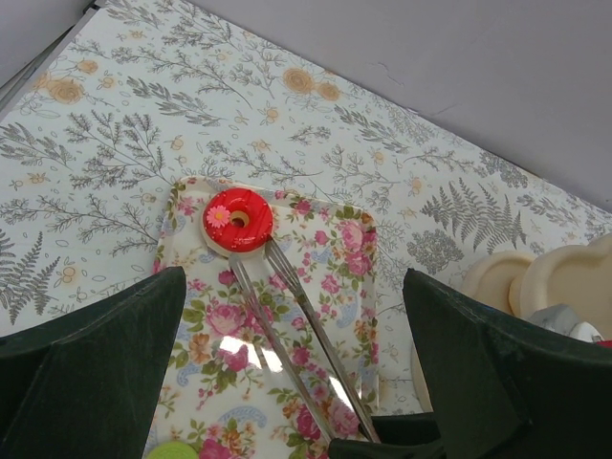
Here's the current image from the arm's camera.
the point at <266, 295> distance from viewpoint (millimeters):
355
the point at <110, 319> ↔ the point at <486, 427> distance (millimeters):
93
the point at <110, 319>/the point at <252, 287> farther from lens:
point at <252, 287>
lens-to-point at <123, 205> distance (millimeters):
351
